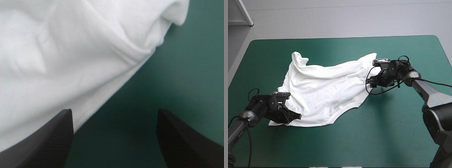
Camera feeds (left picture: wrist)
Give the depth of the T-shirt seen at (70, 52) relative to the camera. Roughly 0.134 metres.
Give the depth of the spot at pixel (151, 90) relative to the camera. Roughly 0.144 metres.
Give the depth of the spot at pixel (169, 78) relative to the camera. Roughly 0.141 metres.
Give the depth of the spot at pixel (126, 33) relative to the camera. Roughly 0.117 metres.
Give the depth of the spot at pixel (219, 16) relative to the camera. Roughly 0.134 metres.
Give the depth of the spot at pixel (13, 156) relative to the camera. Roughly 0.067 metres.
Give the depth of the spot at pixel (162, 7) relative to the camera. Roughly 0.114 metres.
